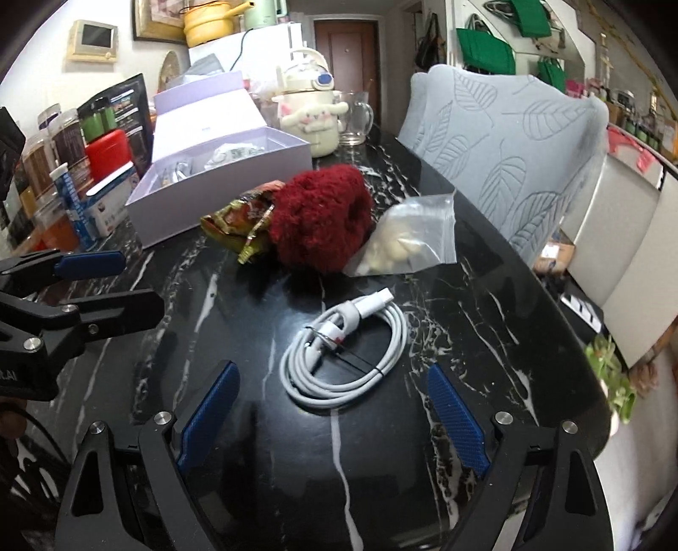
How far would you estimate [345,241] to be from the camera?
167 millimetres

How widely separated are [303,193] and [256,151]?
0.800 ft

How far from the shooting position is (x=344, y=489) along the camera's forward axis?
9.1 centimetres

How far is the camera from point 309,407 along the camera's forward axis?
121mm

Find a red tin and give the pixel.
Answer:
(108, 152)

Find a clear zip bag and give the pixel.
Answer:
(407,241)

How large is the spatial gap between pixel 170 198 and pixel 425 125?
1.748ft

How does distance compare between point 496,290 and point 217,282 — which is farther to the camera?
point 217,282

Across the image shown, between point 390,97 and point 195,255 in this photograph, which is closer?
point 195,255

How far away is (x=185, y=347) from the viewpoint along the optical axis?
0.149 m

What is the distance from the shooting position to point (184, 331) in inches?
6.23

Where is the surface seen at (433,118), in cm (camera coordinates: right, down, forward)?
(21.9, -37.5, 45.2)

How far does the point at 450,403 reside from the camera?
0.278 ft

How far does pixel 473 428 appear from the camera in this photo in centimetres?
6.4

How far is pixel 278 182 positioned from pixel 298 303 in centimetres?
10.3

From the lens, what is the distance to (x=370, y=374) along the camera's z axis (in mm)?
123

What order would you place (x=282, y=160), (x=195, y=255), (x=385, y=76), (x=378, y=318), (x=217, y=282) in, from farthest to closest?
(x=385, y=76)
(x=282, y=160)
(x=195, y=255)
(x=217, y=282)
(x=378, y=318)

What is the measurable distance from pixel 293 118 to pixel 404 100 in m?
3.308

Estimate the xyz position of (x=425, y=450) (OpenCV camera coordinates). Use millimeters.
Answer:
(43, 76, 100)

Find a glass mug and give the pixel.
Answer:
(354, 118)

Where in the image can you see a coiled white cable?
[343,360]
